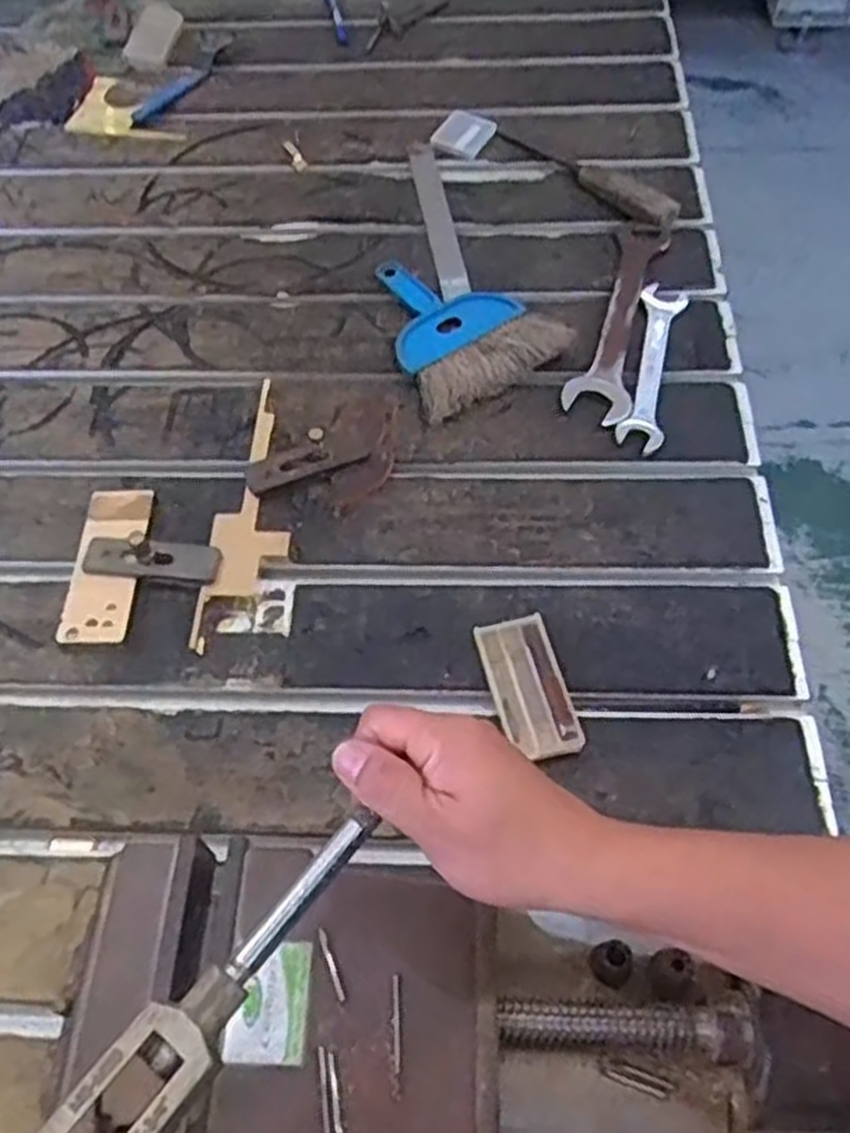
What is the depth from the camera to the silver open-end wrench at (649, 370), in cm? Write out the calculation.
Edge pixels: (674, 292), (643, 456)
Actual size across the line of sight ~ 14.1 cm
Apparent size = sqrt((674 - 643)**2 + (456 - 292)**2) = 167 px
Focal length ~ 880 px
Depth = focal length * actual size / apparent size = 880 * 14.1 / 167 = 74.3 cm
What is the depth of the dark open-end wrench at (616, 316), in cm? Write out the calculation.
Edge pixels: (669, 239), (601, 424)
Actual size across the line of sight ~ 17.3 cm
Apparent size = sqrt((669 - 601)**2 + (424 - 239)**2) = 197 px
Depth = focal length * actual size / apparent size = 880 * 17.3 / 197 = 77.3 cm
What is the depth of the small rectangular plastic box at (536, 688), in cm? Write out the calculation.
Edge pixels: (504, 621), (554, 758)
Actual size across the line of sight ~ 9.7 cm
Apparent size = sqrt((554 - 504)**2 + (758 - 621)**2) = 146 px
Depth = focal length * actual size / apparent size = 880 * 9.7 / 146 = 58.5 cm
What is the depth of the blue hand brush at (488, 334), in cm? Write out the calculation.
Edge pixels: (421, 408), (575, 331)
Actual size across the line of sight ~ 15.1 cm
Apparent size = sqrt((575 - 421)**2 + (408 - 331)**2) = 172 px
Depth = focal length * actual size / apparent size = 880 * 15.1 / 172 = 77.3 cm
